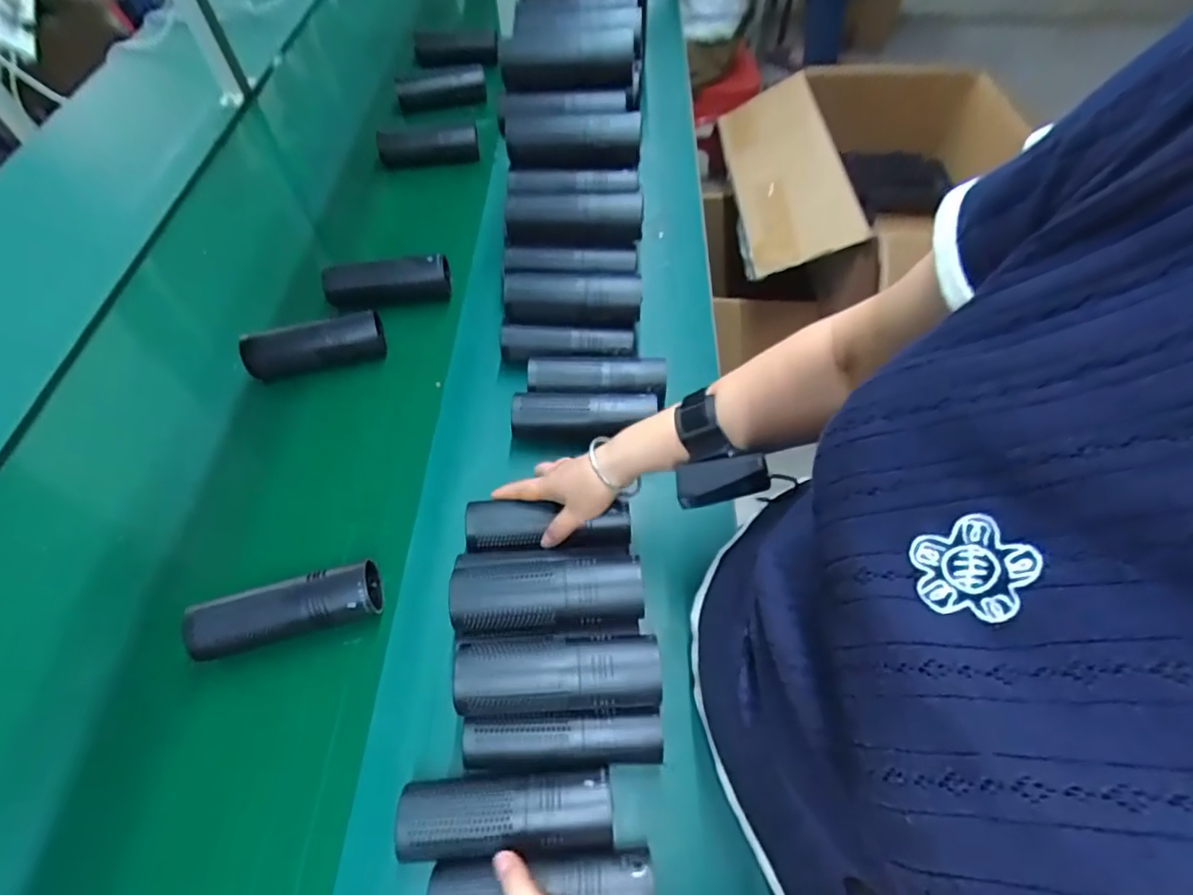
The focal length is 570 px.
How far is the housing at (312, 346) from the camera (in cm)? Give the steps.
Edge pixels: (242, 362), (383, 332)
Real size ≈ 18.4 cm
Apparent size = √((383 − 242)² + (362 − 332)²) = 144 px
Distance = focal length × real size ÷ apparent size = 570 × 18.4 ÷ 144 = 72.8 cm
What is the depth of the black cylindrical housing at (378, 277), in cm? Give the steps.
Edge pixels: (322, 287), (450, 276)
Real size ≈ 17.7 cm
Apparent size = √((450 − 322)² + (287 − 276)²) = 128 px
Distance = focal length × real size ÷ apparent size = 570 × 17.7 ÷ 128 = 78.8 cm
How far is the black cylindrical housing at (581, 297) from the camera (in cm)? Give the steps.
Edge pixels: (502, 298), (641, 302)
Real size ≈ 16.9 cm
Apparent size = √((641 − 502)² + (302 − 298)²) = 139 px
Distance = focal length × real size ÷ apparent size = 570 × 16.9 ÷ 139 = 69.3 cm
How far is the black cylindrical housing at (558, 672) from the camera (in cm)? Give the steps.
Edge pixels: (453, 682), (660, 668)
Real size ≈ 17.3 cm
Apparent size = √((660 − 453)² + (682 − 668)²) = 207 px
Distance = focal length × real size ÷ apparent size = 570 × 17.3 ÷ 207 = 47.6 cm
